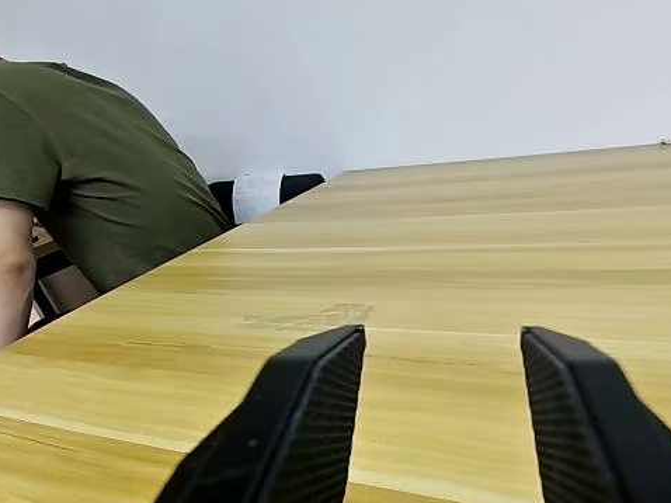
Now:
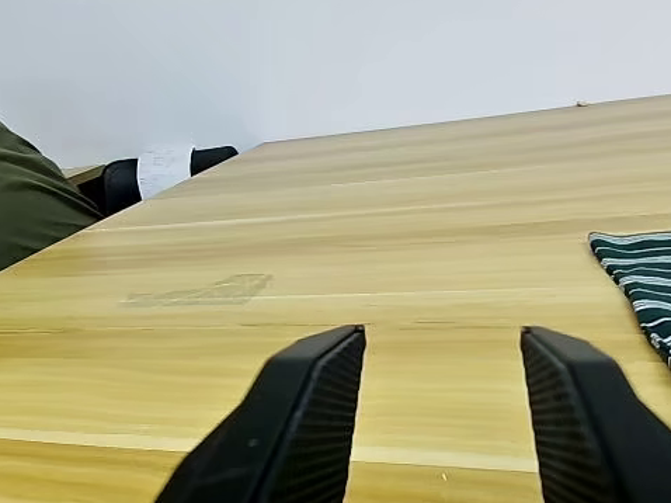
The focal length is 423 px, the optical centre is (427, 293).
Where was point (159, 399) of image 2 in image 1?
hidden
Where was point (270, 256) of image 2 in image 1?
[368, 287]
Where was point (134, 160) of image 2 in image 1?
[230, 182]
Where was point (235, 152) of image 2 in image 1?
[322, 179]
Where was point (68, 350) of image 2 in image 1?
[199, 365]
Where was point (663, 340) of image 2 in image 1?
out of view
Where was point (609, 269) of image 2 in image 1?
out of view
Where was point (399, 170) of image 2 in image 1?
[483, 205]
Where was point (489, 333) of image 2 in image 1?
hidden
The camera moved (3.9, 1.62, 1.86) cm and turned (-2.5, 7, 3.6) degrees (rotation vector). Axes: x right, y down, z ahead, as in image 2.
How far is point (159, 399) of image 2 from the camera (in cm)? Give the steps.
Same point in image 1: hidden, so can't triangulate
Depth by eye ≈ 26.6 cm
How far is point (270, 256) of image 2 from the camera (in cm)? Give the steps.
Same point in image 1: (368, 287)
Lens distortion: small
Corrected for the turn = (368, 287) rotated by (2.5, -7, -3.6) degrees = (313, 274)
Parallax in x = 313 − 270 = 43 px
Pixels from centre = 313 − 427 = -114 px
Depth = (focal length × move right − pixels from centre × move ahead) / parallax = (423 × 3.9 − (-114) × 1.86) / 43 = (1649.7 − (-212.04)) / 43 = 1861.74 / 43 = 43.3 cm
